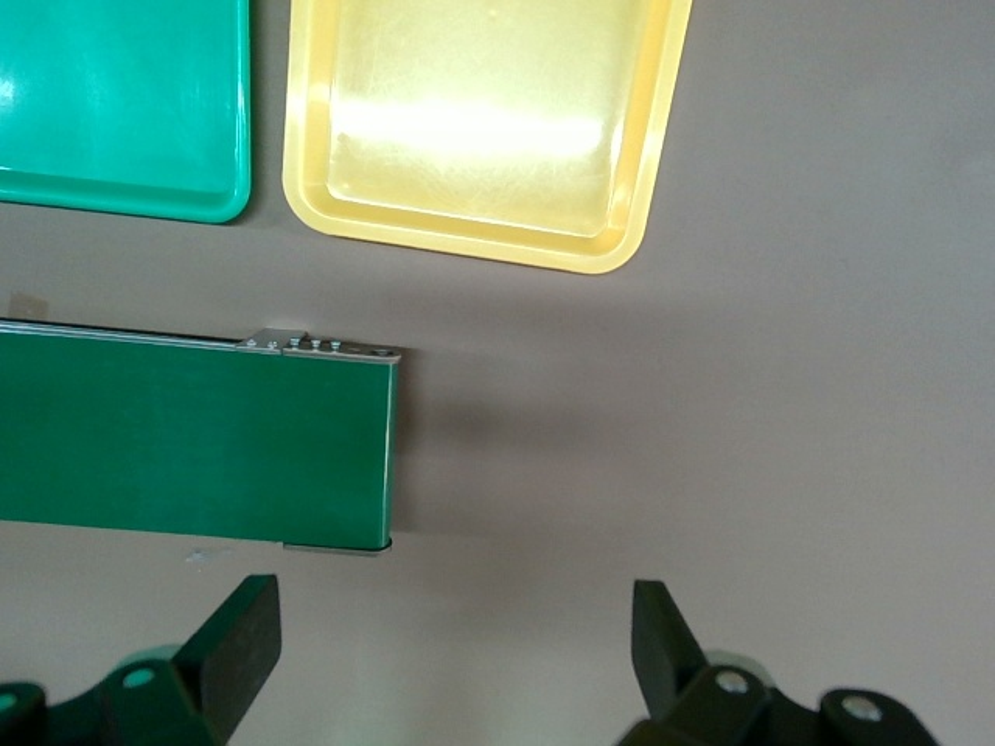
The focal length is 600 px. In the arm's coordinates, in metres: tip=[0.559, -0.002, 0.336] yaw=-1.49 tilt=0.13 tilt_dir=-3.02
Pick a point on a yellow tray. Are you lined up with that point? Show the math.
Yellow tray: pixel (474, 128)
Where the gripper would land: (481, 347)
Offset right in the picture ≈ -0.001 m
Offset up in the picture ≈ 0.168 m
Picture right, in the arm's axes = (cos(yaw), sin(yaw)) = (cos(-1.49), sin(-1.49)) = (0.081, -0.997)
Picture up, in the arm's axes = (-sin(yaw), cos(yaw)) = (0.997, 0.081)
Move = offset right × picture right + offset up × picture up = -0.001 × (0.081, -0.997) + 0.168 × (0.997, 0.081) = (0.167, 0.015) m
Target = tip + move = (0.559, -0.002) + (0.167, 0.015) = (0.726, 0.013) m
Distance to move = √(0.167² + 0.015²) = 0.168 m
Lined up (within 0.02 m)? 0.168 ≥ 0.02, so no
